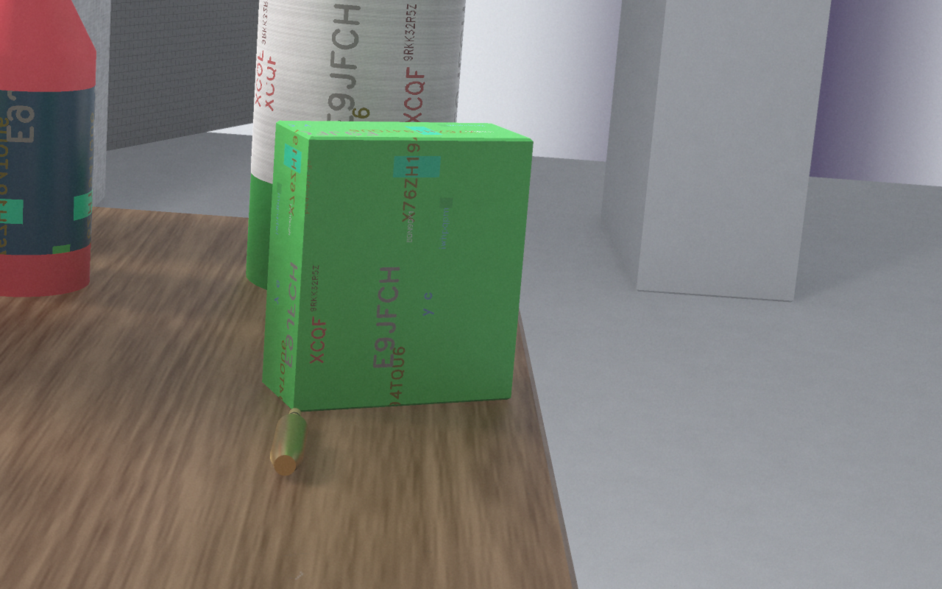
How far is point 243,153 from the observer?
15.289ft

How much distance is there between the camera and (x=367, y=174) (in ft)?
1.678

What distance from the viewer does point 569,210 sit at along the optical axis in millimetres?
4242

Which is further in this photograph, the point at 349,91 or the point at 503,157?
the point at 349,91

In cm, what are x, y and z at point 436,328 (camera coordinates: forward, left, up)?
(53.3, 1.0, -1.0)

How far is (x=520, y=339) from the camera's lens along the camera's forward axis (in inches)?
24.48

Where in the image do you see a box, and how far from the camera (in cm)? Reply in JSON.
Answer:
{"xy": [394, 263], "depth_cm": 52.2}

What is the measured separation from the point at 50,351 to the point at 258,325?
7.8 centimetres

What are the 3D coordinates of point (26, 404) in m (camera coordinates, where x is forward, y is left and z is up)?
(0.509, 0.127, -0.031)

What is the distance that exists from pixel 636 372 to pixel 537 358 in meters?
0.167

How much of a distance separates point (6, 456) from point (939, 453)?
2.315 metres

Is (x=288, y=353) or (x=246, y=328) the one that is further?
(x=246, y=328)

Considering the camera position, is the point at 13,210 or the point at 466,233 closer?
the point at 466,233

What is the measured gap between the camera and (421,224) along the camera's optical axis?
52.2 cm

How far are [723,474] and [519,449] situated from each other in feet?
6.523

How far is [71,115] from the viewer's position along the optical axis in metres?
0.618

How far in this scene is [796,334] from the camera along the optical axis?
3250 millimetres

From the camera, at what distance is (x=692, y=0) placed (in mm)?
3349
